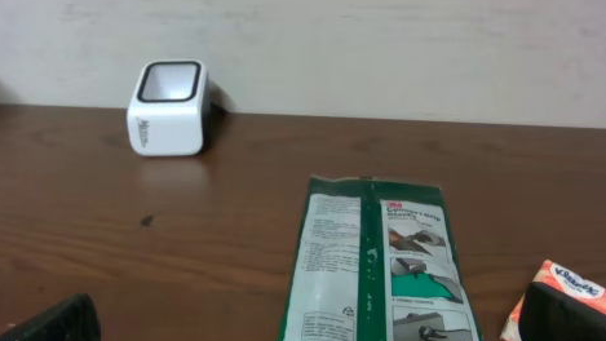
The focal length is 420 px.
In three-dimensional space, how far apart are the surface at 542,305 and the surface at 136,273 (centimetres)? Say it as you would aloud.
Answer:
Thirty-three centimetres
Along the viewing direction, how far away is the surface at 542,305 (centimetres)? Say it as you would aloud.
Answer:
Nine centimetres
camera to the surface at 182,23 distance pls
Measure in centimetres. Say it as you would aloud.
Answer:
Fifty-nine centimetres
